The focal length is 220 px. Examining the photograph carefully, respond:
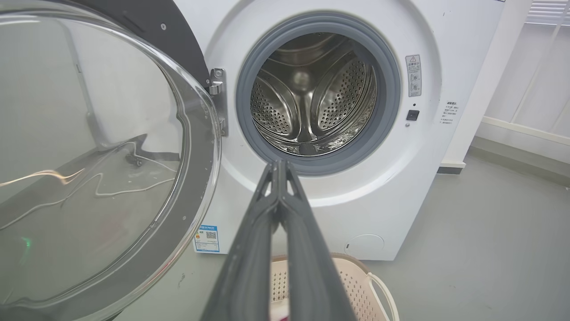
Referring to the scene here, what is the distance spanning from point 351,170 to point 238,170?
0.27 metres

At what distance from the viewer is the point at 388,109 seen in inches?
18.32

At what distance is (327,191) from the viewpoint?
558mm

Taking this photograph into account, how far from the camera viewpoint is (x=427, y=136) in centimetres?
47.1

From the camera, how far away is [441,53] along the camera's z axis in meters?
0.39

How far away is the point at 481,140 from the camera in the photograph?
5.080ft

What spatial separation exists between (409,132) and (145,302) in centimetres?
76.6

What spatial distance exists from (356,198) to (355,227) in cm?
9.9

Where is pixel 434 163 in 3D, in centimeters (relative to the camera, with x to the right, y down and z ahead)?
(34.8, 2.3, 50.0)

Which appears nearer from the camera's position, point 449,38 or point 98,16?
point 98,16

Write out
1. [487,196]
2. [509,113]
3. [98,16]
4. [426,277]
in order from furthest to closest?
[509,113], [487,196], [426,277], [98,16]

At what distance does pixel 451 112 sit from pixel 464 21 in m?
0.17

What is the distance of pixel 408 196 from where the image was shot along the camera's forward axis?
0.55 meters

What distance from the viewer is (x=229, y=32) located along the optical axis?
15.93 inches

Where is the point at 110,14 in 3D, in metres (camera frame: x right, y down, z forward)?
(-0.180, -0.145, 0.220)

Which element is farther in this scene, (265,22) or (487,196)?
(487,196)

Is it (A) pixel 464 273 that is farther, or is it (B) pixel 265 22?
(A) pixel 464 273

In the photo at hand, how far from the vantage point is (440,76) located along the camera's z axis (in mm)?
418

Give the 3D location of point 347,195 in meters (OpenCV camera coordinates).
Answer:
(0.161, 0.106, 0.557)

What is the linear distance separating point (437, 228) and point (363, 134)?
62.1cm

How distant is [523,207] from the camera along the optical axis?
0.96m

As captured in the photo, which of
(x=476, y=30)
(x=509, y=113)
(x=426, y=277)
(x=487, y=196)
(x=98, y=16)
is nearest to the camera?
(x=98, y=16)

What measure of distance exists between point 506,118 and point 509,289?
4.485 feet
